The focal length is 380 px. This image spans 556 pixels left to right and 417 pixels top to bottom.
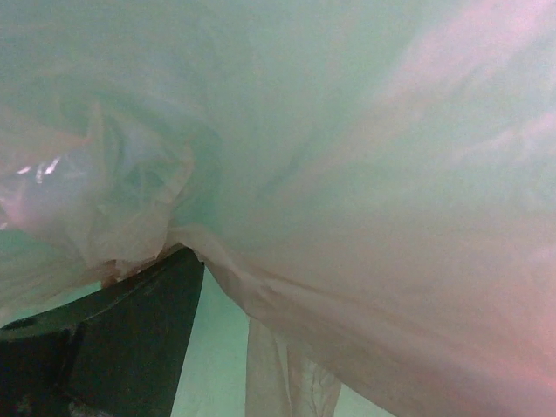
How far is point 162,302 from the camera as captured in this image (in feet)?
0.365

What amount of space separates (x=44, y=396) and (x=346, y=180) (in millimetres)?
109

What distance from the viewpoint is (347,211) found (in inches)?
5.54

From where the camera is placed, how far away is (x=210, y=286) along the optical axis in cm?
14.7

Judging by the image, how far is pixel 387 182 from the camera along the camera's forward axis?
143 mm

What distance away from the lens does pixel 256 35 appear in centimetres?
14.3

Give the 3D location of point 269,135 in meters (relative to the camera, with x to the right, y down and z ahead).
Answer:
(-0.003, -0.027, 0.142)

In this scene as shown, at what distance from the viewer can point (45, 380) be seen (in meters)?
0.064

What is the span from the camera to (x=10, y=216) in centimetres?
12.8

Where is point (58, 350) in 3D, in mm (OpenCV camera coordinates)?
(-37, 24, 67)

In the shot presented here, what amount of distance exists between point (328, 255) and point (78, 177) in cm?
9.0

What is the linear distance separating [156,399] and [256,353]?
0.148 feet

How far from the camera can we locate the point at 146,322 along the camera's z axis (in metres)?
0.100

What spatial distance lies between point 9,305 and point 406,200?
14.2 centimetres

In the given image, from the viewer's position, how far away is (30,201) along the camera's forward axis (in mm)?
128

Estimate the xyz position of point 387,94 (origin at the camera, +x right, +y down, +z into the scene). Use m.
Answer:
(0.043, -0.045, 0.146)

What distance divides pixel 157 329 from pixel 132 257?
1.28 inches

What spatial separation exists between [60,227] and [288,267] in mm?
77
